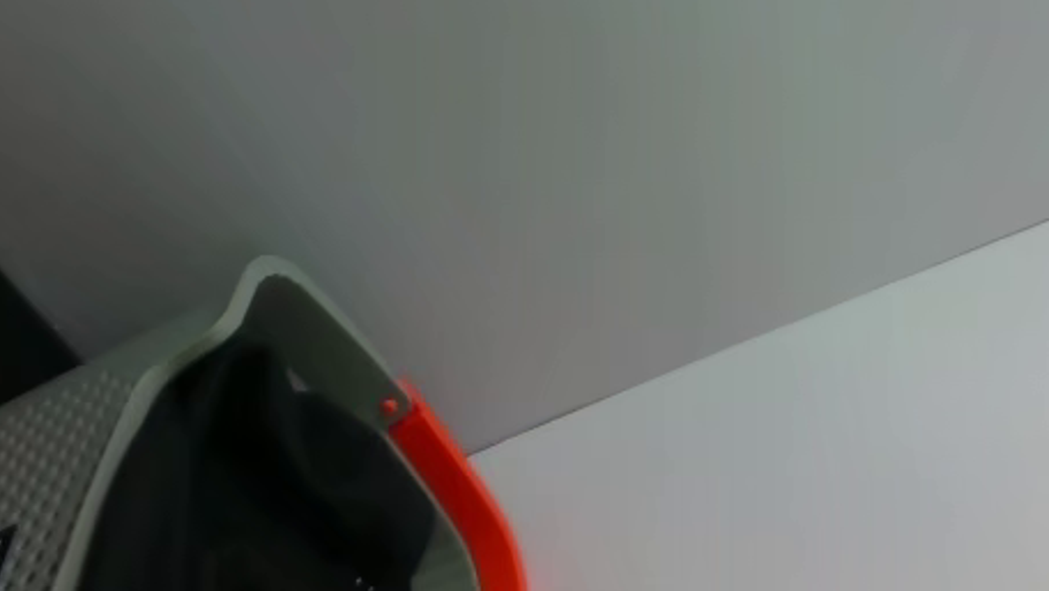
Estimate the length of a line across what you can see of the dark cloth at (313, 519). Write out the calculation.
True span ≈ 13.5 cm
Edges: (100, 519), (431, 519)
Span in pixels = 431 - 100 = 331 px
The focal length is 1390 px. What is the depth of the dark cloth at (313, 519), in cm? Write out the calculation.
Distance = focal length * true span / span in pixels = 1390 * 13.5 / 331 = 56.7 cm
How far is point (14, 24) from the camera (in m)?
0.70
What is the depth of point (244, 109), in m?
0.72
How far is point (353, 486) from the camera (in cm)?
58.5
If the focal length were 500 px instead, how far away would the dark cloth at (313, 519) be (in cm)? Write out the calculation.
Distance = focal length * true span / span in pixels = 500 * 13.5 / 331 = 20.4 cm
